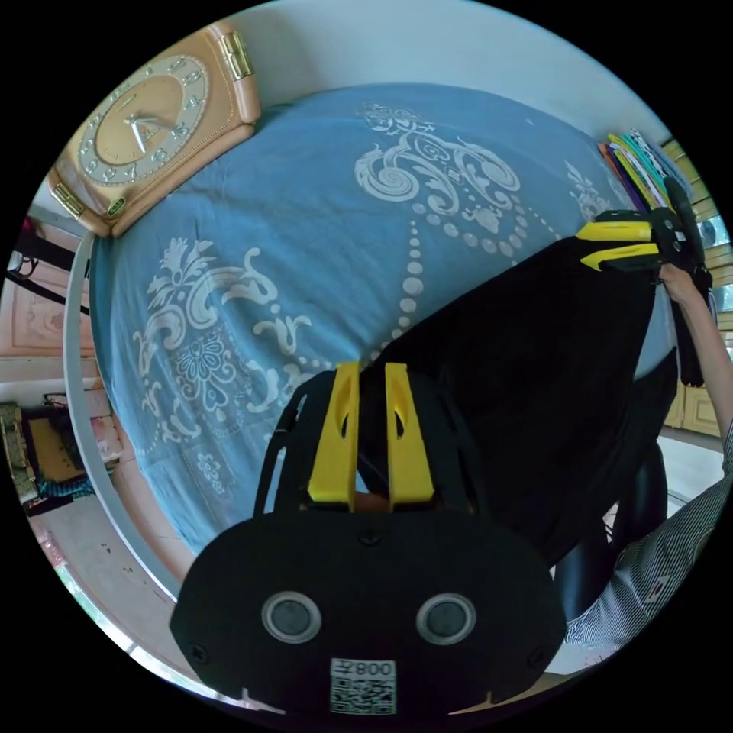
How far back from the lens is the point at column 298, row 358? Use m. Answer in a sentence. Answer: Measured from the camera, the point at column 298, row 358 is 0.237 meters away.
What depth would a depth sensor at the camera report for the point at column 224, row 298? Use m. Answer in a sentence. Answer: From the viewpoint of this photo, the point at column 224, row 298 is 0.230 meters away.
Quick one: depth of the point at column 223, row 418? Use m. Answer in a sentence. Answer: The camera depth at the point at column 223, row 418 is 0.238 meters.
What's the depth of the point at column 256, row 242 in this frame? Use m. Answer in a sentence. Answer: The camera sees the point at column 256, row 242 at a depth of 0.229 meters.
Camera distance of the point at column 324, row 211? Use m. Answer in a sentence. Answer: The point at column 324, row 211 is at a depth of 0.230 meters.
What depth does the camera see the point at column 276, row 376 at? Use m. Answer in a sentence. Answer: The camera depth at the point at column 276, row 376 is 0.237 meters.
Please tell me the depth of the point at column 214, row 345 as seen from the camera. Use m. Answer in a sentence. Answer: The point at column 214, row 345 appears at a camera distance of 0.234 meters.
